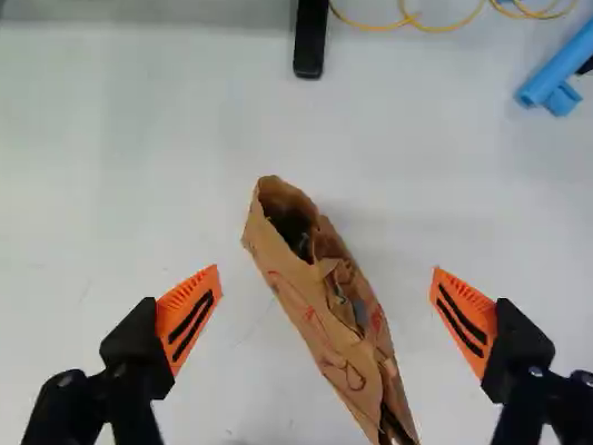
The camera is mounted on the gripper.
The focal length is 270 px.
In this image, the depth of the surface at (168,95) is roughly 67.1 centimetres.
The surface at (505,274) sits 58.8 centimetres from the camera.
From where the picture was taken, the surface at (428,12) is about 59.5 centimetres away.
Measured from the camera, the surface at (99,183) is 69.2 centimetres away.
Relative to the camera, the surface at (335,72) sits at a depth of 62.5 centimetres.
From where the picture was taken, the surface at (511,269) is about 58.7 centimetres away.
